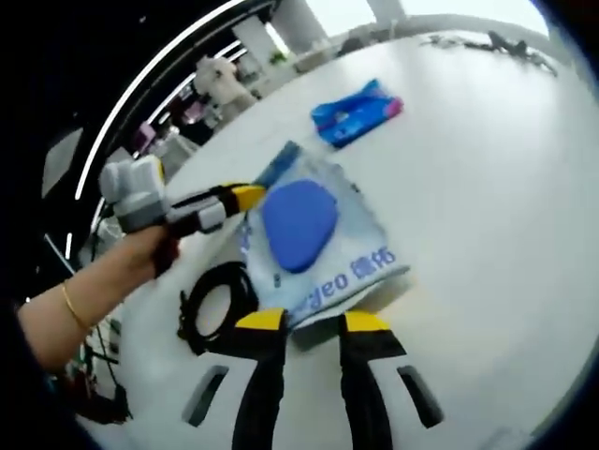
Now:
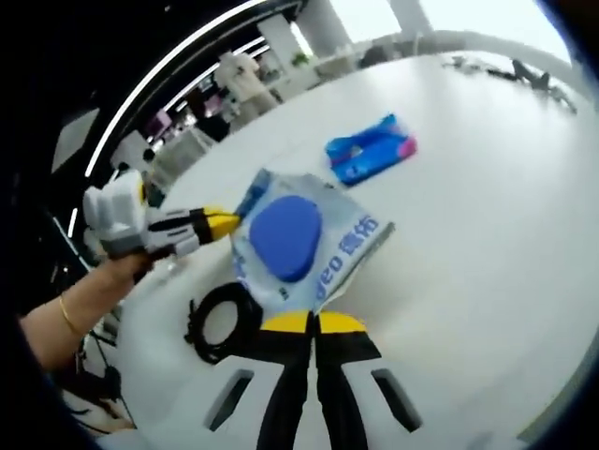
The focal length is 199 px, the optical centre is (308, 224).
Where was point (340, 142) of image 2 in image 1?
[326, 107]
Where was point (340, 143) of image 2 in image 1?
[326, 109]
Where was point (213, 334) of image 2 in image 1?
[206, 324]
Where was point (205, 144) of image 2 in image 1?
[190, 150]
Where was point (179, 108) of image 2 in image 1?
[162, 120]
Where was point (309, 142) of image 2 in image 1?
[294, 122]
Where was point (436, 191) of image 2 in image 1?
[430, 140]
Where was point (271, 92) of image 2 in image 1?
[252, 93]
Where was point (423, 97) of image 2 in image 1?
[403, 70]
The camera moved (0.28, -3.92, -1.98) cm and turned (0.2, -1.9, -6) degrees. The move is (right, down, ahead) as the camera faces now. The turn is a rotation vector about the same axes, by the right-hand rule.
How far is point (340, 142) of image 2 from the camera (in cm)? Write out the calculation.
Same point in image 1: (326, 107)
Lens distortion: too large to triangulate
Estimated depth ≈ 25.9 cm
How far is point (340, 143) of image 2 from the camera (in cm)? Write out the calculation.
Same point in image 1: (326, 109)
Lens distortion: too large to triangulate
Estimated depth ≈ 25.9 cm
